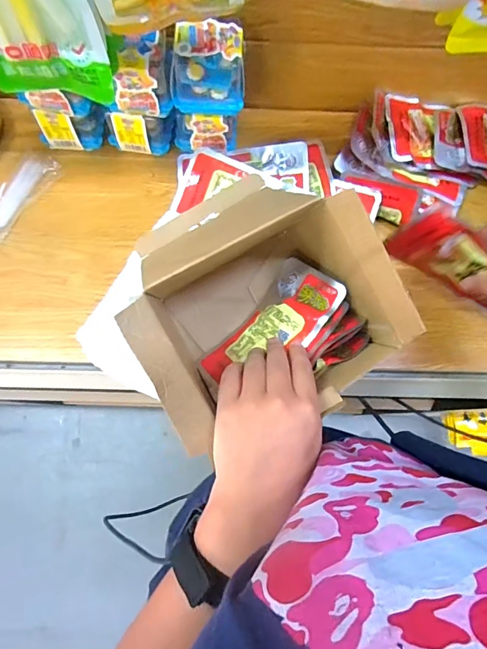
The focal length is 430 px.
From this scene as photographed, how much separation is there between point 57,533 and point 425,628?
1.394 m

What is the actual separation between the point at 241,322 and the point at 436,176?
27.9cm

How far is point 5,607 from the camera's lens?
126.7 centimetres

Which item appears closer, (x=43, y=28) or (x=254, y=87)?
(x=43, y=28)

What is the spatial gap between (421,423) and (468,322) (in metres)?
0.833

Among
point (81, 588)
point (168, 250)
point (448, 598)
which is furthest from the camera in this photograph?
point (81, 588)

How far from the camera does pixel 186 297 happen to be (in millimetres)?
440

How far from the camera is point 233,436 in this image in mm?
299

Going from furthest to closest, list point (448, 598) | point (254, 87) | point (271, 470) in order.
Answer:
point (254, 87) > point (271, 470) > point (448, 598)

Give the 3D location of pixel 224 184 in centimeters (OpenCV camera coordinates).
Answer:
(-2.1, -15.2, 46.5)

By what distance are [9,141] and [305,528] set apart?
51.8 cm

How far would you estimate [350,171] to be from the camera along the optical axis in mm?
475

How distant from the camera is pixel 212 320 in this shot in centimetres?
44.2

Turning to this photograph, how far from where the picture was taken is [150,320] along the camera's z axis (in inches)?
11.95

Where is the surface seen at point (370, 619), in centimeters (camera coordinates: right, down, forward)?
(5.3, 12.3, 17.7)

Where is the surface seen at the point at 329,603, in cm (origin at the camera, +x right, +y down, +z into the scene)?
(3.8, 12.2, 18.7)

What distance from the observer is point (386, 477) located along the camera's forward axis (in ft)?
0.920

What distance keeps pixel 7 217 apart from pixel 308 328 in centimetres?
35.2

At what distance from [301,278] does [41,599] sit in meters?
1.375

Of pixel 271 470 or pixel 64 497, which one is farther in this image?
pixel 64 497

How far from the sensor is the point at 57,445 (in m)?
1.315

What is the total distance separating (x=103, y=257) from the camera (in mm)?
477

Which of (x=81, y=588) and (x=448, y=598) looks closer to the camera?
(x=448, y=598)
